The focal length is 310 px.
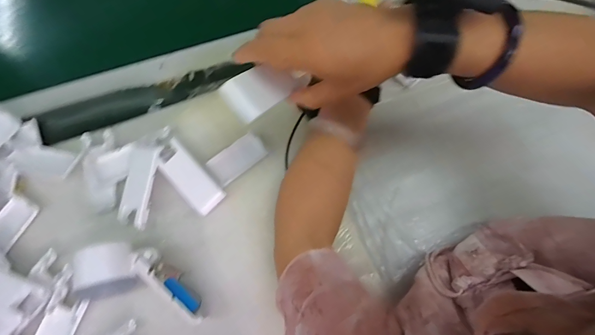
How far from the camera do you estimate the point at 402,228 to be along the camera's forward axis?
37.8 cm

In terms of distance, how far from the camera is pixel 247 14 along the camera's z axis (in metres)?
0.821

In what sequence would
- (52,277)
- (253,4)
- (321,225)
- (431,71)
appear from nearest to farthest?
(431,71)
(321,225)
(52,277)
(253,4)

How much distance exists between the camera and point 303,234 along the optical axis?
0.311 m

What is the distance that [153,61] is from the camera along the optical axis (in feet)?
1.520

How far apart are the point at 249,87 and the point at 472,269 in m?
0.266

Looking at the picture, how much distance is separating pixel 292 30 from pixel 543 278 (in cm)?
27.3

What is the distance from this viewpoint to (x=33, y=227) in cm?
38.5

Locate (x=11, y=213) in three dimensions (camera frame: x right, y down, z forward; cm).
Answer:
(-35.1, 5.7, 38.7)

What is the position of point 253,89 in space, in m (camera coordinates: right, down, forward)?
(-0.037, -0.065, 0.263)

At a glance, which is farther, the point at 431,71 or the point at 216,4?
the point at 216,4

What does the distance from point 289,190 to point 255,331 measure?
6.53 inches

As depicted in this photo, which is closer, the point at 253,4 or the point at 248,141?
the point at 248,141

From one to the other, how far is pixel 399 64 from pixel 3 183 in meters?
0.482

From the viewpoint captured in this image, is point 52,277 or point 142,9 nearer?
point 52,277

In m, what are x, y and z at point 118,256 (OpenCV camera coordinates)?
(-0.194, 0.096, 0.339)

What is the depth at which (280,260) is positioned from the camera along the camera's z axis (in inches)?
12.19

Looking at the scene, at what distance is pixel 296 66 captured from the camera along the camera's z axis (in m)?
0.257

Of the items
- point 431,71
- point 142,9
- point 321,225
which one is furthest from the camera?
point 142,9

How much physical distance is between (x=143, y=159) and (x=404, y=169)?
1.092ft

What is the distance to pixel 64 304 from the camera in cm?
35.8

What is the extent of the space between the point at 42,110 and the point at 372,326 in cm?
49.2

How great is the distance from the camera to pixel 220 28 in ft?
2.677
